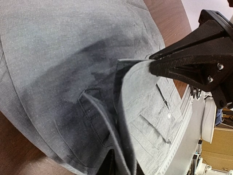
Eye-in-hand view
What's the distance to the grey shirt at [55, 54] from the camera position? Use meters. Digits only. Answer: 0.092
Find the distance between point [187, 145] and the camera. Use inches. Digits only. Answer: 16.6
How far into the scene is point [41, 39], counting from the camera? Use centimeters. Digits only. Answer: 8.1
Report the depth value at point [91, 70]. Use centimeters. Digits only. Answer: 11.9
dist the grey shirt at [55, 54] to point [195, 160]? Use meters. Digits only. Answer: 0.833
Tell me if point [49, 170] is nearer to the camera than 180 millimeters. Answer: Yes
